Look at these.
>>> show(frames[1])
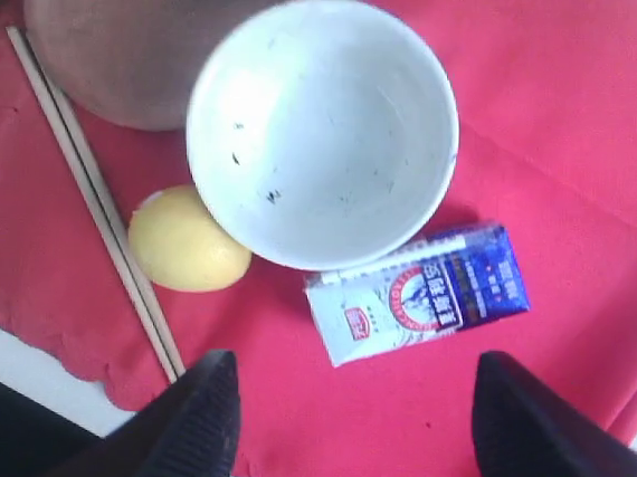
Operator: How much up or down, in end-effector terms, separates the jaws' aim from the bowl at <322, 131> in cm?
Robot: Up 2.2 cm.
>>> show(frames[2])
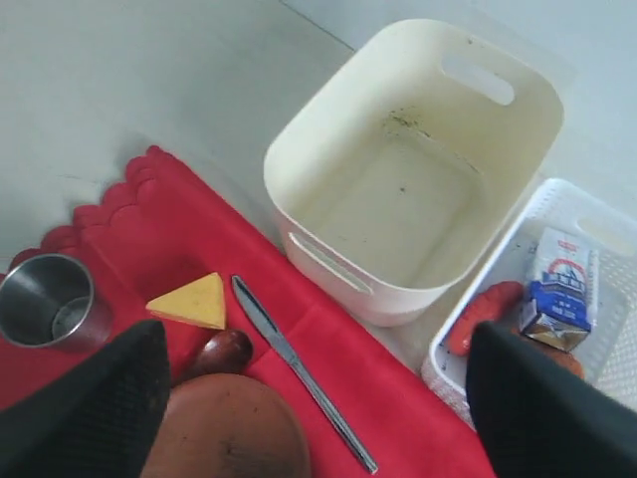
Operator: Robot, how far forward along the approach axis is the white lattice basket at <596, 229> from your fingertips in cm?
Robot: About 31.6 cm.
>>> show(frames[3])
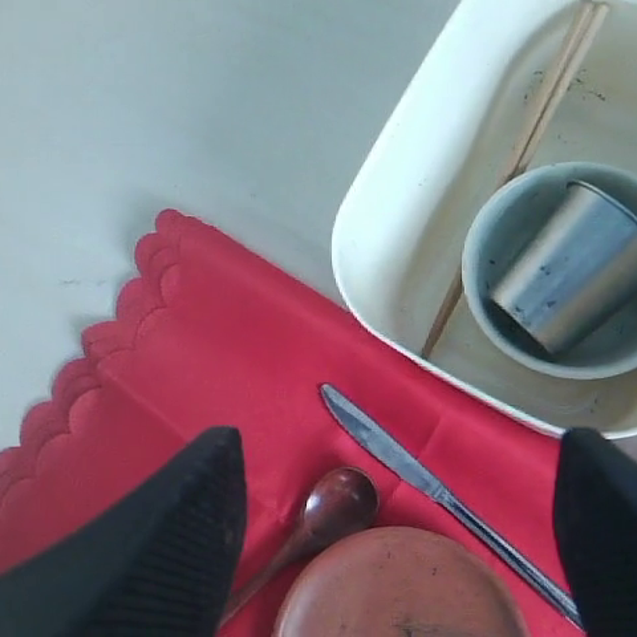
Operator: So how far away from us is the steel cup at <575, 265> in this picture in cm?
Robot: About 34.8 cm.
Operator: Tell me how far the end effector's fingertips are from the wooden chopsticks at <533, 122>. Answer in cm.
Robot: About 37.5 cm.
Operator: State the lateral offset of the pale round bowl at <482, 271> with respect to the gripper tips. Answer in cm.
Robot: Right 5.2 cm.
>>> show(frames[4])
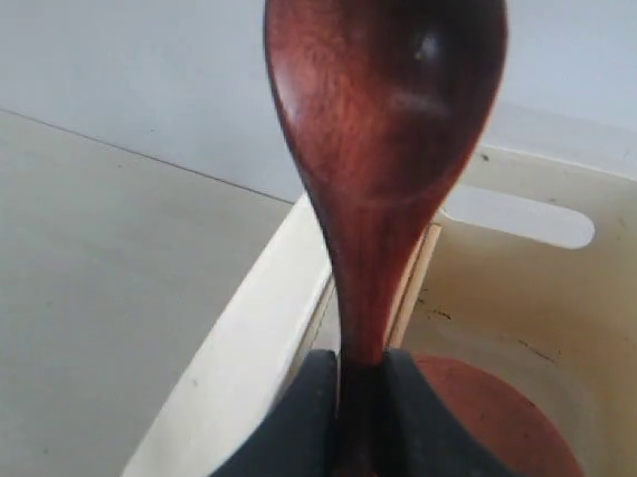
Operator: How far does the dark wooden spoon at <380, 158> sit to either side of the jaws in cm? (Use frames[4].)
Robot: Right 0.3 cm.
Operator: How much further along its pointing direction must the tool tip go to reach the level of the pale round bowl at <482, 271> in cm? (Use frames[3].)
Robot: About 26.9 cm.
